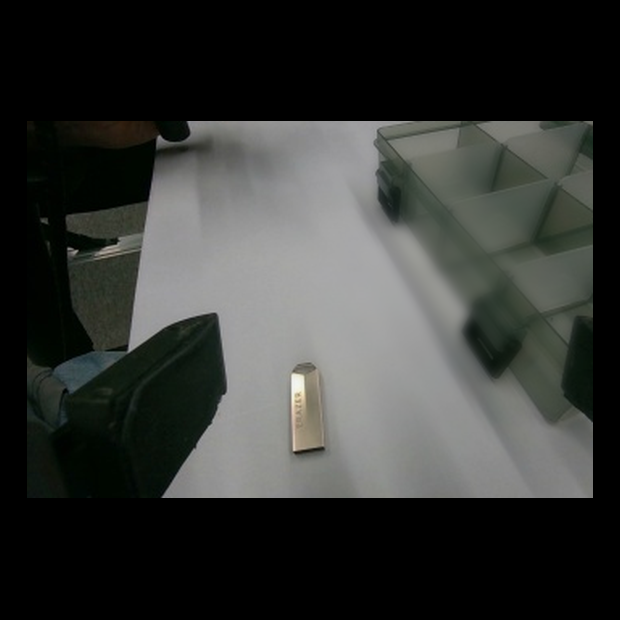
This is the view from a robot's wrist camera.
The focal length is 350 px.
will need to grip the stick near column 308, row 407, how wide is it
1.3 centimetres
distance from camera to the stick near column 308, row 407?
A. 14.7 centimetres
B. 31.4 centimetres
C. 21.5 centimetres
A.
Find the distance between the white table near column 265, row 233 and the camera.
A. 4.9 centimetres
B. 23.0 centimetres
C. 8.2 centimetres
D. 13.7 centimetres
B.
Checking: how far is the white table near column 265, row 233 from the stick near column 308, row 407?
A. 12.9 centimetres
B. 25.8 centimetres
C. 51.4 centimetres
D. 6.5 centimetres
A.
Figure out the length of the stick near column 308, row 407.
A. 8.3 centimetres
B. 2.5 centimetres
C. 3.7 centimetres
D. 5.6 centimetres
C.
